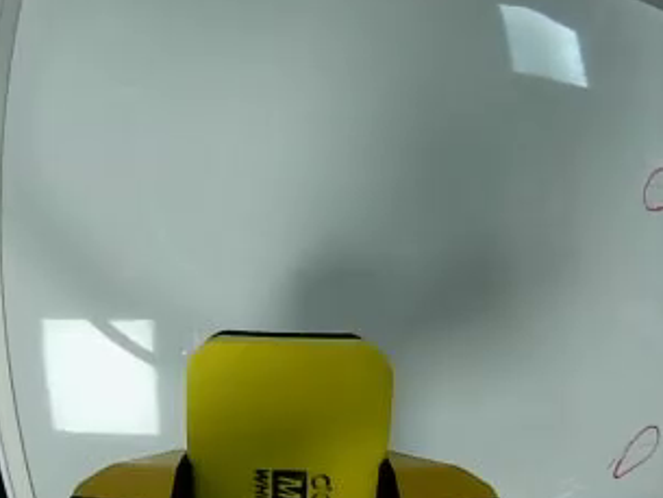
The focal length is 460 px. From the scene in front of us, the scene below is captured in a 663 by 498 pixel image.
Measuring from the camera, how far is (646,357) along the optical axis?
22.7 centimetres

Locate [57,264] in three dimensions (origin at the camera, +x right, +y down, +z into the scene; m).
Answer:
(-0.121, 0.006, 0.178)

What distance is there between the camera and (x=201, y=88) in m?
0.191

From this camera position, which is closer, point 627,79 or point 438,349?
point 438,349

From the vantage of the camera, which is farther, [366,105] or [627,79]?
[627,79]

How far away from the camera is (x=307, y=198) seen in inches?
7.75

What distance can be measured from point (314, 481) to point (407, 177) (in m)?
0.143

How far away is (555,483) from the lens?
215mm

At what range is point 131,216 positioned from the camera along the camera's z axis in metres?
0.184

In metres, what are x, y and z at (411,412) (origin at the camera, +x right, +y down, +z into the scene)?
(0.038, 0.075, 0.202)

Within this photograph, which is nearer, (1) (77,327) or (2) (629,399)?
(1) (77,327)

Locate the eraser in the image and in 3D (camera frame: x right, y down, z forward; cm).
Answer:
[279,488], at (-1.1, 5.6, 9.6)

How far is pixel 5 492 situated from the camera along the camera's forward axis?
0.170 meters

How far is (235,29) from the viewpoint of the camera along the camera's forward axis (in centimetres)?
19.4

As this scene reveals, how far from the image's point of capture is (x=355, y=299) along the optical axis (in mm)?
199

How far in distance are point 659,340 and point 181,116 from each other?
299 mm

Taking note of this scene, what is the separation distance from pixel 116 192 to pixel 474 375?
0.185 metres

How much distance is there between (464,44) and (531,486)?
0.237 meters
